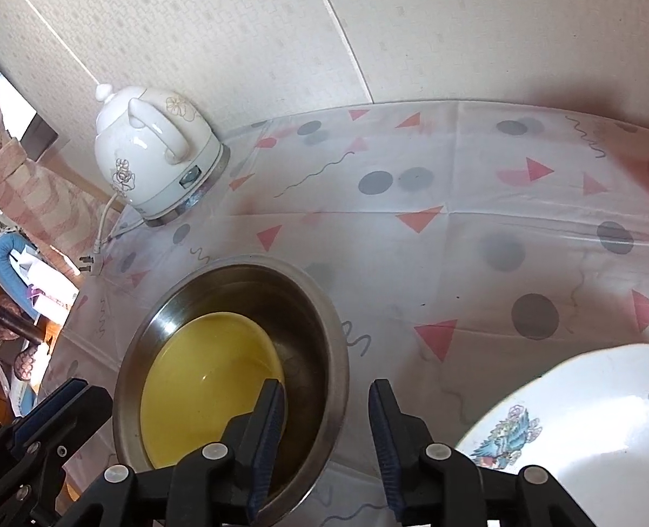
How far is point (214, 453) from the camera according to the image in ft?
0.232

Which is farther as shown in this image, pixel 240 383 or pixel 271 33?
pixel 271 33

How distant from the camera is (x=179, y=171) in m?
0.361

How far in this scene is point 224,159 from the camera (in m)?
0.414

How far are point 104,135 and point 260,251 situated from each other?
25.4 cm

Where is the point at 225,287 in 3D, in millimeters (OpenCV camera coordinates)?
(-67, 16, 219)

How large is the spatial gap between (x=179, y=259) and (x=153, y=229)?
0.109m

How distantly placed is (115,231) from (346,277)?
429 mm

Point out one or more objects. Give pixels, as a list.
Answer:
- white decorated plate (620,441)

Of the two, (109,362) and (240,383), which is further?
(109,362)

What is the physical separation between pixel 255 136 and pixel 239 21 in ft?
0.540

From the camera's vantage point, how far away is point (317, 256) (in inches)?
10.21

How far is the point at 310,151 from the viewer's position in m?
0.349

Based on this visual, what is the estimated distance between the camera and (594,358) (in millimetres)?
104

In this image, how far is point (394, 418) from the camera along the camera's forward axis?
8.8 cm

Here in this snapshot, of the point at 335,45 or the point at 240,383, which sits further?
the point at 335,45

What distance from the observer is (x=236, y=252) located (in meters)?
0.301

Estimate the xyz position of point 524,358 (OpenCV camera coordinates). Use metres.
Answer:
(0.113, 0.050, 0.157)
